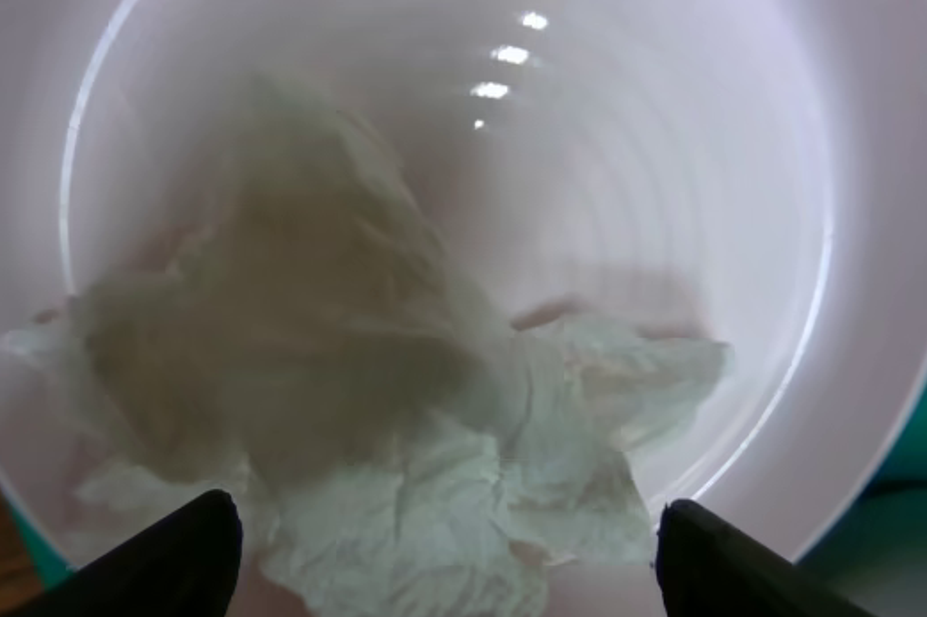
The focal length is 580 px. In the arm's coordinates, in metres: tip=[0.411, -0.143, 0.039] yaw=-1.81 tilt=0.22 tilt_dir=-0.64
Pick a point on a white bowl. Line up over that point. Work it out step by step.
White bowl: pixel (689, 157)
Going straight down, the gripper lands at: (437, 454)
Error right in the picture ≈ 0.053 m
Error up in the picture ≈ 0.059 m
Picture right, in the arm's axes = (cos(yaw), sin(yaw)) = (cos(-1.81), sin(-1.81)) = (-0.237, -0.972)
Picture up, in the arm's axes = (-sin(yaw), cos(yaw)) = (0.972, -0.237)
Move = error right × picture right + error up × picture up = 0.053 × (-0.237, -0.972) + 0.059 × (0.972, -0.237) = (0.045, -0.065) m
New position = tip + move = (0.411, -0.143) + (0.045, -0.065) = (0.456, -0.208) m
Length of the move = √(0.045² + (-0.065)²) = 0.079 m
Already lined up (within 0.02 m)? 0.079 ≥ 0.02, so no
